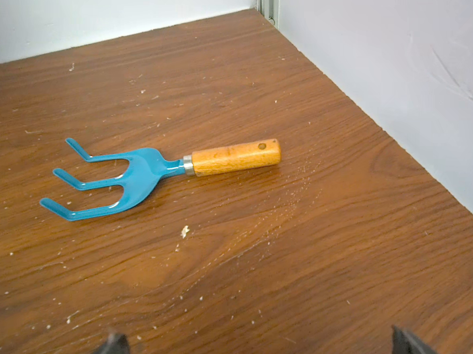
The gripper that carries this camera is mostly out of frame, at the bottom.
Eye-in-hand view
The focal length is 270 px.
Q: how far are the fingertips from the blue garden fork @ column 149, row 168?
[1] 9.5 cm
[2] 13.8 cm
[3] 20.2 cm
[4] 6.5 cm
3
